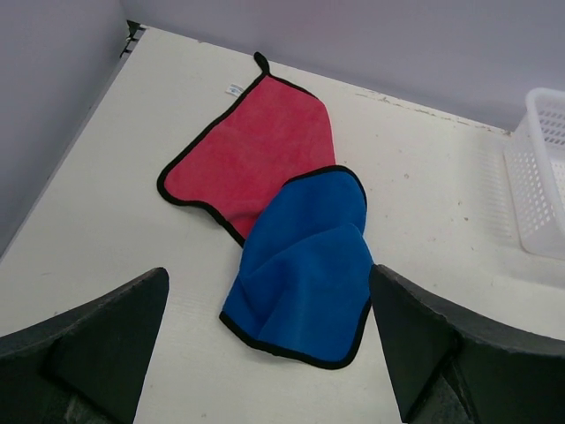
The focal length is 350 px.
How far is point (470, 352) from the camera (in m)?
0.07
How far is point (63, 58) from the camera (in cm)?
45.2
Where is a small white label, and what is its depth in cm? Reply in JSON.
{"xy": [234, 90], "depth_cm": 54.3}
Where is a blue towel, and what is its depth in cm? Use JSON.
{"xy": [297, 304], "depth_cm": 35.9}
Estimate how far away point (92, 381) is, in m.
0.09
